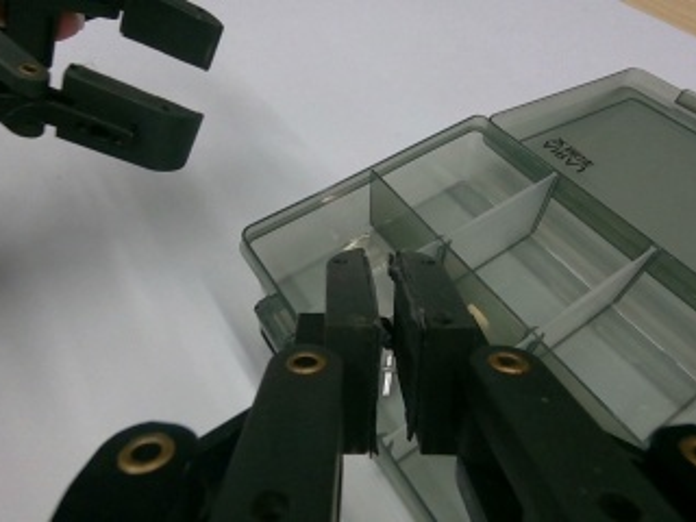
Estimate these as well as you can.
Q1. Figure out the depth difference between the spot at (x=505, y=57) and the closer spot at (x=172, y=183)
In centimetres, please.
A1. It's 5.8 cm farther away.

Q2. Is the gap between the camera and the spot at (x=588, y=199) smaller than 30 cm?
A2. Yes.

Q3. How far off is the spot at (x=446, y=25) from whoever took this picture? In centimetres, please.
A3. Maybe 35.0 cm.

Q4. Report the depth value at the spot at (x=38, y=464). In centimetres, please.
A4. The spot at (x=38, y=464) sits about 18.0 cm away.

